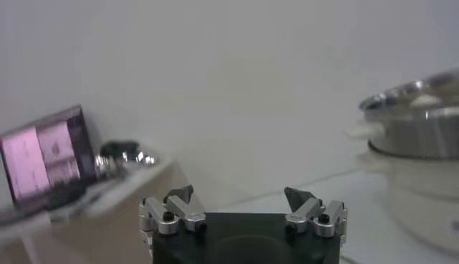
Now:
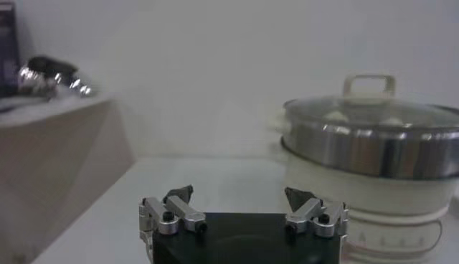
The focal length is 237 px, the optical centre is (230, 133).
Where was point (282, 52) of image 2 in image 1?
[324, 61]
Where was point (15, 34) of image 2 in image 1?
[85, 130]
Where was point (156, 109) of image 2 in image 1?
[217, 158]
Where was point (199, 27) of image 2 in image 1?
[234, 68]
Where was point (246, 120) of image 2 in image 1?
[309, 140]
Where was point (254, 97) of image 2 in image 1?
[310, 114]
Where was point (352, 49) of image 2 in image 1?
[399, 30]
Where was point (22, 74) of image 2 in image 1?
[97, 163]
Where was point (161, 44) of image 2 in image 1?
[204, 96]
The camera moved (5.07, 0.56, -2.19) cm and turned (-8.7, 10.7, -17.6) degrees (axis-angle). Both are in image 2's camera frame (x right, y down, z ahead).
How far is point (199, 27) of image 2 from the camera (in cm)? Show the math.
In image 1: (234, 68)
Lens distortion: small
Corrected for the turn = (234, 68) rotated by (8.7, -10.7, 17.6) degrees = (216, 25)
Disparity in x = 216 − 199 = 17 px
Pixels from centre = 216 − 230 = -14 px
Depth = (focal length × move right − pixels from centre × move ahead) / disparity = (237 × 5.07 − (-14) × (-2.19)) / 17 = (1201.59 − 30.66) / 17 = 1170.93 / 17 = 68.9 cm
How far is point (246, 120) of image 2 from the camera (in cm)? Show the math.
In image 1: (309, 140)
Lens distortion: small
Corrected for the turn = (309, 140) rotated by (8.7, -10.7, 17.6) degrees = (263, 121)
Disparity in x = 263 − 246 = 17 px
Pixels from centre = 263 − 230 = 33 px
Depth = (focal length × move right − pixels from centre × move ahead) / disparity = (237 × 5.07 − 33 × (-2.19)) / 17 = (1201.59 − (-72.27)) / 17 = 1273.86 / 17 = 74.9 cm
